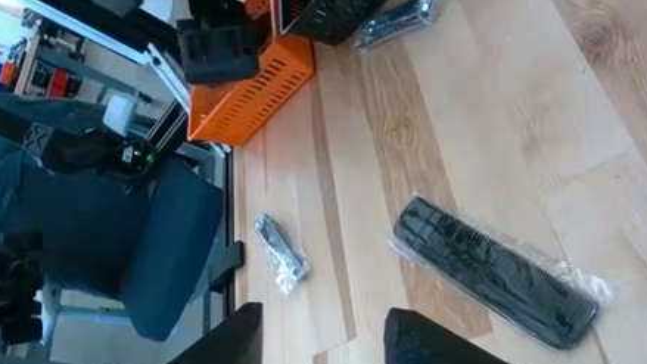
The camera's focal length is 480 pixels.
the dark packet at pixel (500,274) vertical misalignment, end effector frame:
44 millimetres down.
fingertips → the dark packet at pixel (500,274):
163 millimetres.
